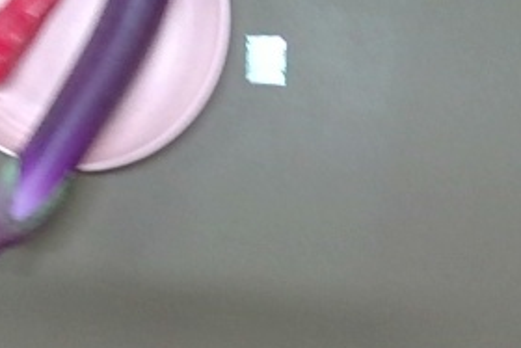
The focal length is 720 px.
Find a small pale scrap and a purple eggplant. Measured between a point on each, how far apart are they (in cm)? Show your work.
Small pale scrap: pixel (263, 49), depth ≈ 48.8 cm
Purple eggplant: pixel (36, 179), depth ≈ 43.8 cm
Offset across the image ≈ 16.7 cm
Depth offset = 48.8 − 43.8 = 5.0 cm
Total distance = √(offset across the image² + depth offset²) = √(16.7² + 5.0²) = 17.4 cm
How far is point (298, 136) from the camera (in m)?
0.496
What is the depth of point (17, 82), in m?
0.479
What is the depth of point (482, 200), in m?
0.507
